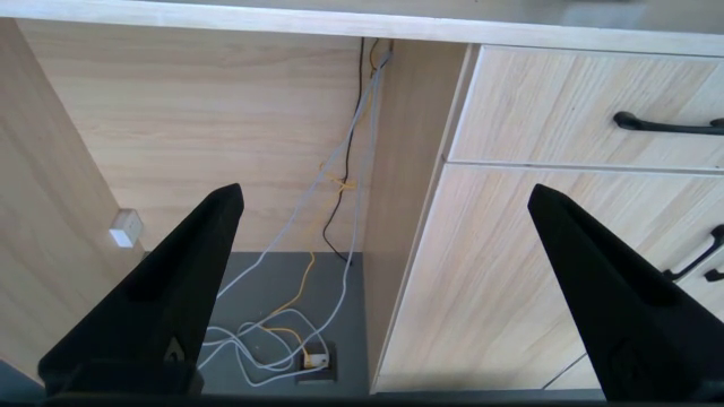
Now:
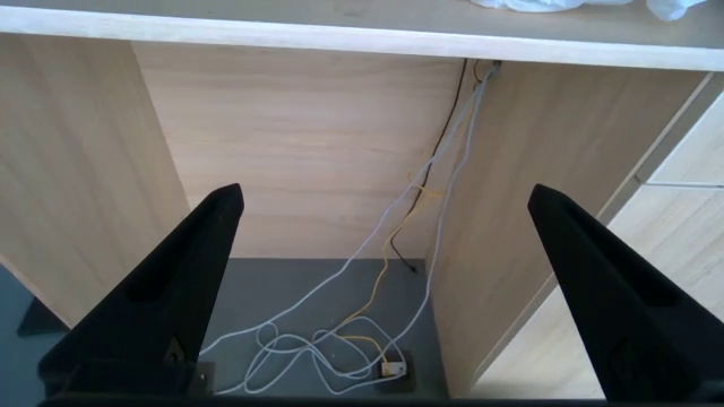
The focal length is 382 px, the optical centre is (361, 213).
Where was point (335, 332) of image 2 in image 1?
[261, 325]
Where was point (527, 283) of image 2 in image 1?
[400, 270]
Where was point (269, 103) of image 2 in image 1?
[174, 93]
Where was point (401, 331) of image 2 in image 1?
[323, 323]
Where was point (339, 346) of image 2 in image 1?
[264, 338]
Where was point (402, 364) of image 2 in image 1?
[324, 356]
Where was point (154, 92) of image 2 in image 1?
[54, 81]
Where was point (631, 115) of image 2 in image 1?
[440, 93]
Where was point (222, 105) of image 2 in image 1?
[126, 95]
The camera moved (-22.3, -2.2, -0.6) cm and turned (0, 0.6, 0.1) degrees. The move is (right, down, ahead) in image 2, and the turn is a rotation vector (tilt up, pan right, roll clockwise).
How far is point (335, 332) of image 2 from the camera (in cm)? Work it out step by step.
In image 1: (261, 325)
Lens distortion: small
Without the rotation = (261, 325) rotated by (0, -0.6, -0.1) degrees = (257, 325)
Parallax in x = 257 − 335 = -78 px
Pixels from centre = 257 − 361 = -104 px
Depth = (focal length × move right − pixels from centre × move ahead) ÷ parallax = (382 × (-22.3) − (-104) × (-0.6)) ÷ (-78) = (-8518.6 − 62.4) ÷ (-78) = -8581 ÷ (-78) = 110.0 cm
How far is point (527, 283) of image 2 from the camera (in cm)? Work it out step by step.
In image 1: (400, 270)
Lens distortion: small
Without the rotation = (400, 270) rotated by (0, -0.6, -0.1) degrees = (396, 270)
Parallax in x = 396 − 527 = -131 px
Pixels from centre = 396 − 361 = 35 px
Depth = (focal length × move right − pixels from centre × move ahead) ÷ parallax = (382 × (-22.3) − 35 × (-0.6)) ÷ (-131) = (-8518.6 − (-21)) ÷ (-131) = -8497.6 ÷ (-131) = 64.9 cm
